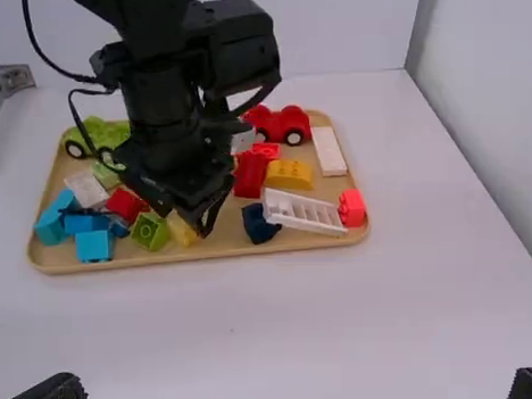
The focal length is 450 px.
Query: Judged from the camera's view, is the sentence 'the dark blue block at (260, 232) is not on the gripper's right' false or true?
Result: true
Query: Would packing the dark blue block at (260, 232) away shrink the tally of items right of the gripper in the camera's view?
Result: no
